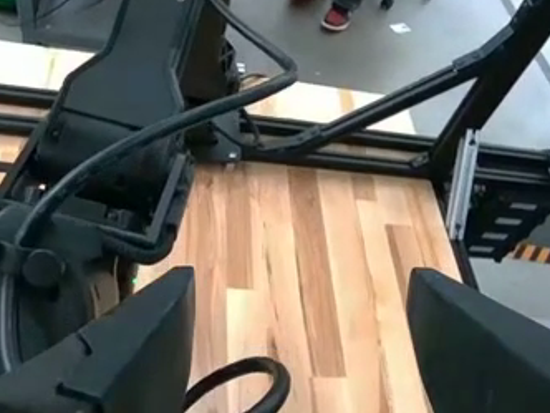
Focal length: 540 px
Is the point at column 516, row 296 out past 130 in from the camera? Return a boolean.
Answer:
False
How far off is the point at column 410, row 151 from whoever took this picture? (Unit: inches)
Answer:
That's 33.6 in.
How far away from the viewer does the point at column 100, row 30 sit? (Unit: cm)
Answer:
Somewhere near 214.5 cm.
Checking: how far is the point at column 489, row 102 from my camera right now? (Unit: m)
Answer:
0.712 m or so.
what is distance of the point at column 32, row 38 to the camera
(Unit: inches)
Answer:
It's about 79.9 in away.
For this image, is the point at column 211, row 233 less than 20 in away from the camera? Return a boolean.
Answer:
False
